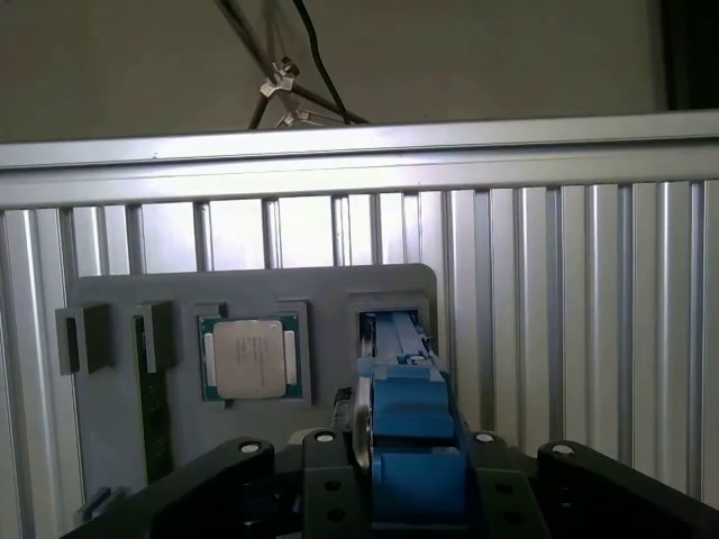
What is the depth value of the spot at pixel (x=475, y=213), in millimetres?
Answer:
Roughly 263 mm.
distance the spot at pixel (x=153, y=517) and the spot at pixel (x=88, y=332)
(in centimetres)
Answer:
Around 18.6 cm, point to point.
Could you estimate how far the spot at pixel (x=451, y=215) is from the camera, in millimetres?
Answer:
That's 262 mm.
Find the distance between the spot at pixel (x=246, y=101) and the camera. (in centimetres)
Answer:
It's about 107.8 cm away.
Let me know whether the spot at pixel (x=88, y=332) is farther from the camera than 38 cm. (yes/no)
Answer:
no
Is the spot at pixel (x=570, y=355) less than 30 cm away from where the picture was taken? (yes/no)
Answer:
yes
